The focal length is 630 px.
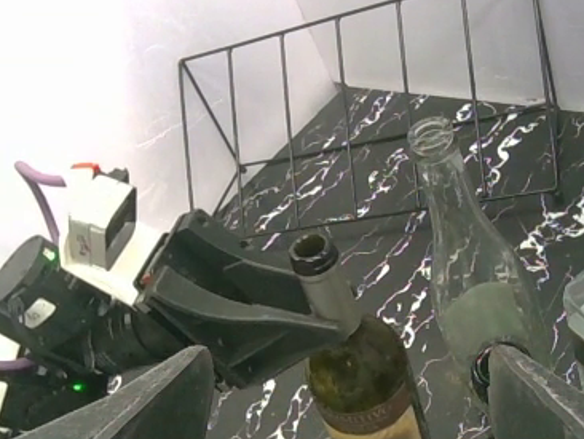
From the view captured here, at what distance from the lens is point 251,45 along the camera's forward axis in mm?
1045

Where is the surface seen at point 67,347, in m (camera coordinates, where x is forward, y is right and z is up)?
(0.436, -0.152, -0.088)

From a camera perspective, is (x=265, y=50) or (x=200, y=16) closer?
(x=200, y=16)

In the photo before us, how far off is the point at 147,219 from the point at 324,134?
1.022 ft

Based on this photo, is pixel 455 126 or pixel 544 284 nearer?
pixel 544 284

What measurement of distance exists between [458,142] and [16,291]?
0.639m

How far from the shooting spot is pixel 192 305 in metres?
0.376

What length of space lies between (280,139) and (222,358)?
72.9 centimetres

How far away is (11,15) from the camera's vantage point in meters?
0.813

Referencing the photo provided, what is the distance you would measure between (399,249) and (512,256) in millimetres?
320

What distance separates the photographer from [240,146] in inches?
42.03

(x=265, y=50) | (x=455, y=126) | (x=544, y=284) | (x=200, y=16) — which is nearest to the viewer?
(x=544, y=284)

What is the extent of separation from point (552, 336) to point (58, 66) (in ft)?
2.266

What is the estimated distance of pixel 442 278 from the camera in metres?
0.451

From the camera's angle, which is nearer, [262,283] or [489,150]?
[262,283]

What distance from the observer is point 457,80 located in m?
0.953

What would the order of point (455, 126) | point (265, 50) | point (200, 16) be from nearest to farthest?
point (455, 126)
point (200, 16)
point (265, 50)

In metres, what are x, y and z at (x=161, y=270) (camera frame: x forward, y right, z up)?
(0.381, -0.077, -0.031)

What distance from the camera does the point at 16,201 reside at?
0.856 meters

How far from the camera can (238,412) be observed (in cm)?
68.4

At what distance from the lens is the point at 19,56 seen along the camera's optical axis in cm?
82.7

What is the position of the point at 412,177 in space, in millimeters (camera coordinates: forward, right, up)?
(859, 166, 56)

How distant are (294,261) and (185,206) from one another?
68.2cm
